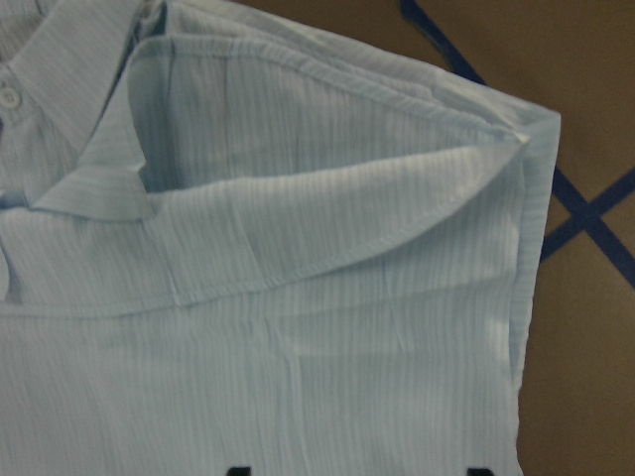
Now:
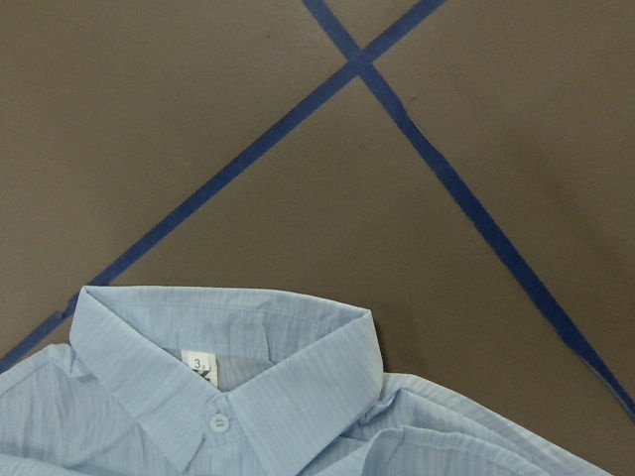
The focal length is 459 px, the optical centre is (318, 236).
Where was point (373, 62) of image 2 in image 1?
out of view
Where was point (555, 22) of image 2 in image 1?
out of view
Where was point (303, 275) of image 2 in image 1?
out of view
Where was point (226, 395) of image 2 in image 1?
[7, 64]
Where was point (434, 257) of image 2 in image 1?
out of view
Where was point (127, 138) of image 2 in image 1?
out of view
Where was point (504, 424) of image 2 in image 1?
[271, 21]
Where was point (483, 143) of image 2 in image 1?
out of view
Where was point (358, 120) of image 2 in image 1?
out of view
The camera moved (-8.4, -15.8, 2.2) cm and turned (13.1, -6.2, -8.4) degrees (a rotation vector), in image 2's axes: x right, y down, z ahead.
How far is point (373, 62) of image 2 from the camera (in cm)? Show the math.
Match in image 1: out of view, so can't triangulate
Depth by eye ≈ 26.8 cm
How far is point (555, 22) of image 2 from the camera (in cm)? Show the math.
Match in image 1: out of view, so can't triangulate
Depth by eye ≈ 24.3 cm
